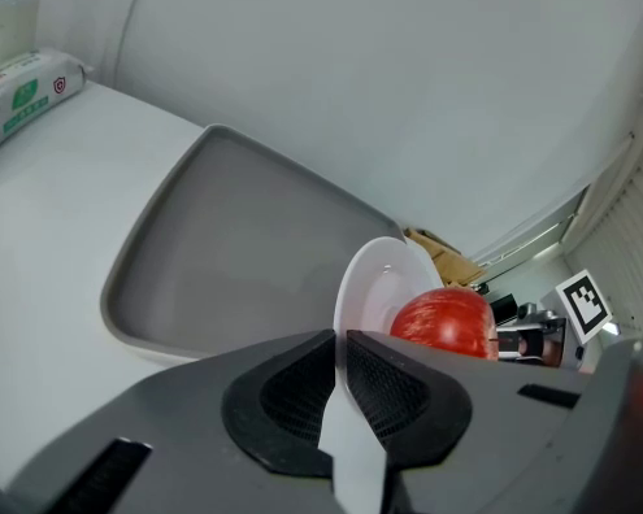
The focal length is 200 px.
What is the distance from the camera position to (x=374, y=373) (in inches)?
3.25

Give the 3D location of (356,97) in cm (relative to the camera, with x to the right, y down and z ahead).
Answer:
(6.7, -32.2, 31.9)

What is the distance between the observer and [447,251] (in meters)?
0.93

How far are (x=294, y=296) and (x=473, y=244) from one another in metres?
1.35

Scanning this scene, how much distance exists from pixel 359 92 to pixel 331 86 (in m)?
0.06

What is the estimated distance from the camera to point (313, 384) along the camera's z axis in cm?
8.8

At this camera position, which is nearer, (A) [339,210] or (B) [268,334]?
(B) [268,334]

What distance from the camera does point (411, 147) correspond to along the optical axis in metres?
0.43

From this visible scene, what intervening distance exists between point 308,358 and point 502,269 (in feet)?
15.27

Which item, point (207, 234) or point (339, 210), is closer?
point (207, 234)

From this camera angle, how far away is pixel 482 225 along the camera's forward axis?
86.9 centimetres

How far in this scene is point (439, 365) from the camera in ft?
0.21

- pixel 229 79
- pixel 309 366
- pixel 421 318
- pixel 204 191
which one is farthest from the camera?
pixel 229 79

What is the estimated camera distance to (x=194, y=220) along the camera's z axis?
0.534 ft

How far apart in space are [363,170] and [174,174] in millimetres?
447

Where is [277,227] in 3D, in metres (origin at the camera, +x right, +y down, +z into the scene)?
(-0.051, -0.033, 0.221)

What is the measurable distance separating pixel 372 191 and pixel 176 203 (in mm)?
519

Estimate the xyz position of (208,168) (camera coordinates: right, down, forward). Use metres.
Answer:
(-0.130, -0.098, 0.193)

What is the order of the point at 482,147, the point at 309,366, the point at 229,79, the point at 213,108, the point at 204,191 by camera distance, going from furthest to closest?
the point at 482,147, the point at 213,108, the point at 229,79, the point at 204,191, the point at 309,366

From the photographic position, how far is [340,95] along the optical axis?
0.31 m

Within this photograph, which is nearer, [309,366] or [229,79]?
[309,366]

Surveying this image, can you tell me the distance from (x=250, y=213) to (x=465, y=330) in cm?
22.1

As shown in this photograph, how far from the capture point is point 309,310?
19.9 cm
